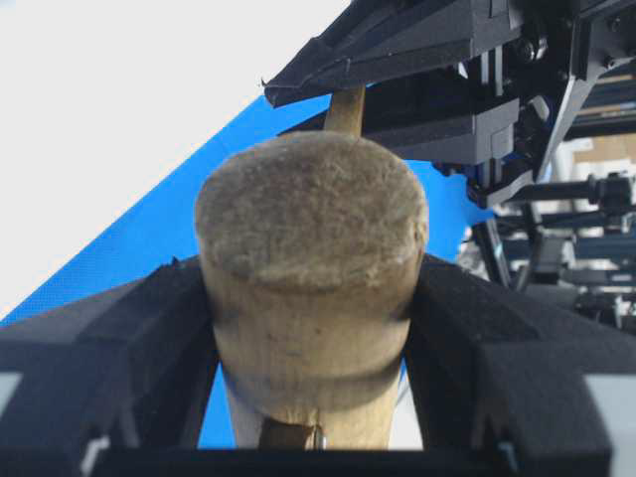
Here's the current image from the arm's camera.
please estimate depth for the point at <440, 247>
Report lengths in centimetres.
66.5 cm
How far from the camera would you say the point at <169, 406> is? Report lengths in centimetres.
11.7 cm
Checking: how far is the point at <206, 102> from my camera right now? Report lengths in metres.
0.384 m
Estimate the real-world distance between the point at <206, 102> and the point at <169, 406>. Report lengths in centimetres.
29.2 cm
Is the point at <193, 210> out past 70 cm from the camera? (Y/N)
N
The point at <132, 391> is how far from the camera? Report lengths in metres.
0.099 m
